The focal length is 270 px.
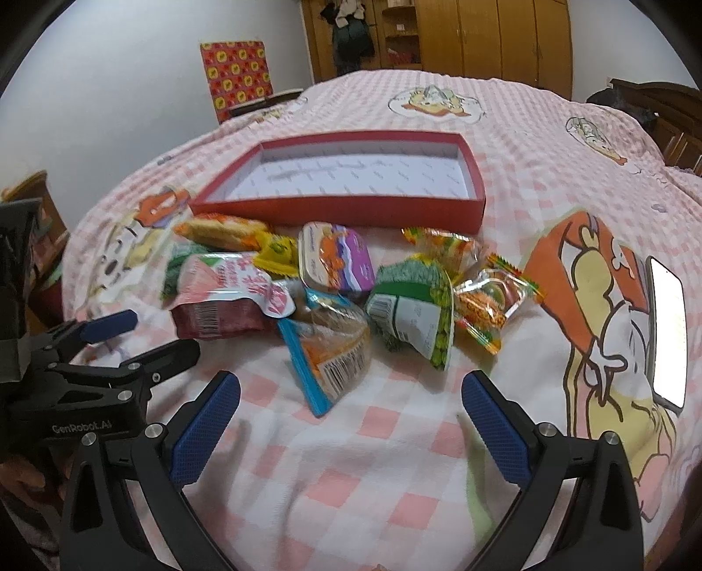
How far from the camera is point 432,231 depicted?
0.163 metres

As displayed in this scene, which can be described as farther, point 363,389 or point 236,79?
point 236,79

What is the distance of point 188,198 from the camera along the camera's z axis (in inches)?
12.06

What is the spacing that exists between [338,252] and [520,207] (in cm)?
17.1

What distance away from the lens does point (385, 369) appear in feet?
0.452

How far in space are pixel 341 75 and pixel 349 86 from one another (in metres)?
2.772

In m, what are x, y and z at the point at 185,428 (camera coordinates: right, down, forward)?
(-0.050, 0.040, 0.063)

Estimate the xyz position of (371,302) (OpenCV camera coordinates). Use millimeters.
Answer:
(10, 4, 143)

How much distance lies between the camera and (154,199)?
1.047ft

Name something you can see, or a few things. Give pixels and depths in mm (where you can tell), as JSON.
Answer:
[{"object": "lit phone", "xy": [666, 329]}, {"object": "shallow red box", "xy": [342, 207], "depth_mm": 202}, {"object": "blue-edged clear packet", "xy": [332, 347]}, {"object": "purple tin", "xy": [335, 259], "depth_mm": 170}, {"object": "red patterned panel", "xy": [237, 75]}, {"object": "pink pouch", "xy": [227, 294], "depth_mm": 134}]

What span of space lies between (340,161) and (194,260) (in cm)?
22.9

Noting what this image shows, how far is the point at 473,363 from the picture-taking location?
0.131 m

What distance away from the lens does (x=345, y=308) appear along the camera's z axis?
5.51 inches

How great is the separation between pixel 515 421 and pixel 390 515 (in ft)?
0.209

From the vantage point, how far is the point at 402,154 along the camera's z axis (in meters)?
0.304

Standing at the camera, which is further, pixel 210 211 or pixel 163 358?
pixel 210 211

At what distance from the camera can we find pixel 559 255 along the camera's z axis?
6.54 inches

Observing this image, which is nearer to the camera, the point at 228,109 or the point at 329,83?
the point at 329,83
